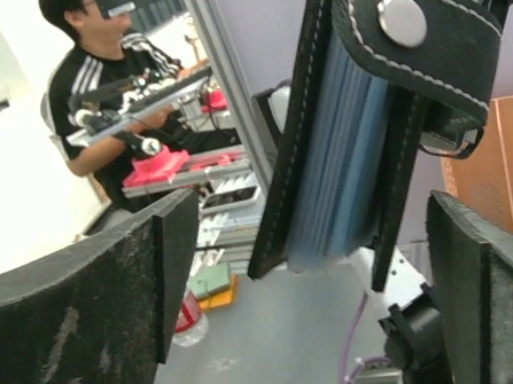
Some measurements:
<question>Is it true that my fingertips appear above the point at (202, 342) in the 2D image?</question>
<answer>yes</answer>
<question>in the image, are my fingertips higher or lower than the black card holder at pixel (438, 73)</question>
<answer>lower</answer>
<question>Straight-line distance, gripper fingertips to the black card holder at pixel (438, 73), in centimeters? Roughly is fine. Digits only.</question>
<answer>5</answer>
